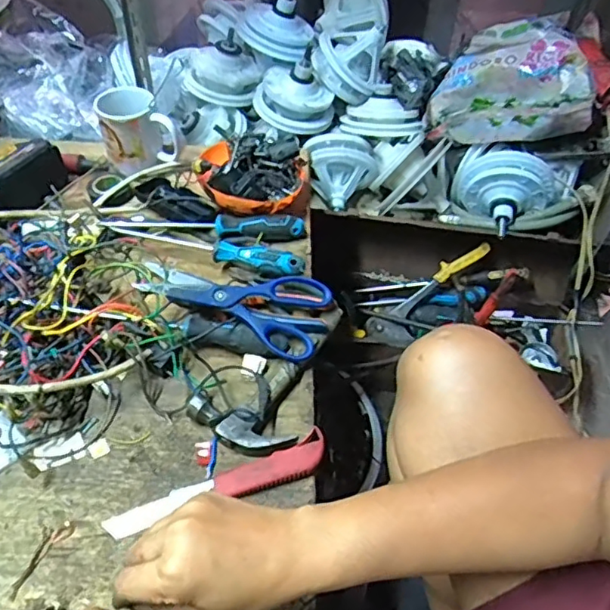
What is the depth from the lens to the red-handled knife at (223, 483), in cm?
52.5
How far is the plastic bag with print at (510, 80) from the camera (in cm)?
94.9
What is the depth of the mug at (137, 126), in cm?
81.0
